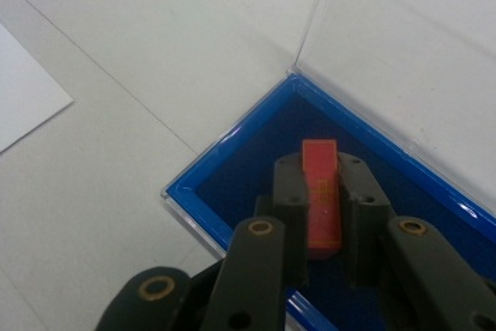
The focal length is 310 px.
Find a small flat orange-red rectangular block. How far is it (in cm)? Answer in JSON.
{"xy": [320, 195], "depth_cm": 9.3}
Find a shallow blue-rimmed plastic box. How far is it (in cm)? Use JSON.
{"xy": [203, 179], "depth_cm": 13.0}
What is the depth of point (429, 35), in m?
0.182
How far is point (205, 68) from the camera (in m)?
0.171
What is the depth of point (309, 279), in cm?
11.6
